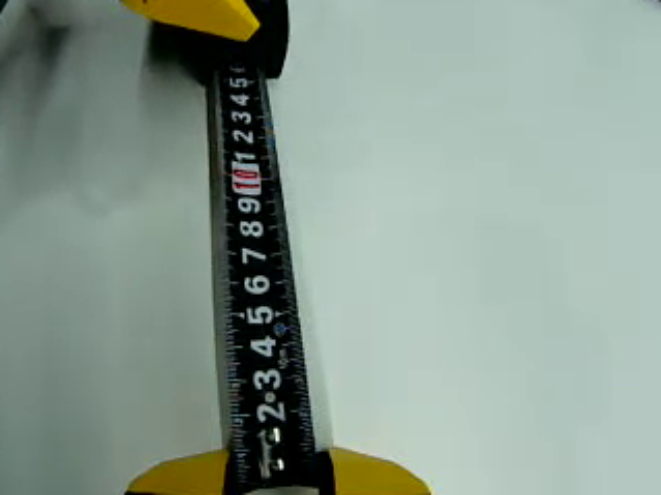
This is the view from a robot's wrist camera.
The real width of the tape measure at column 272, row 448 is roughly 0.8 inches.
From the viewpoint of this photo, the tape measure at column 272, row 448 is 4.2 inches away.
